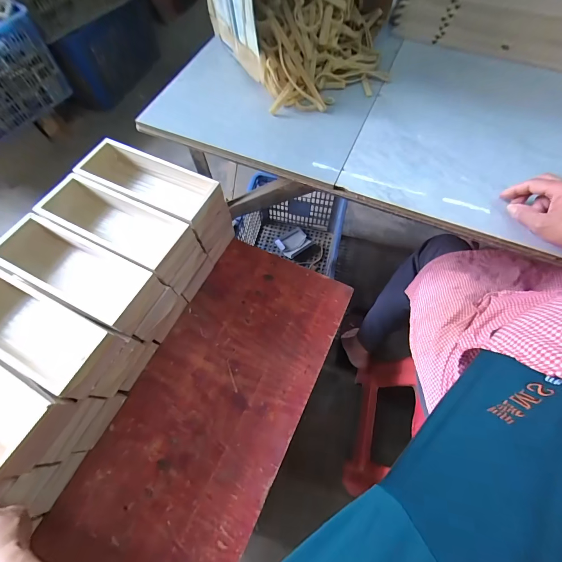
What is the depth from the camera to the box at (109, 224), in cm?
55.9
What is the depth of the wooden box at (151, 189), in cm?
60.0
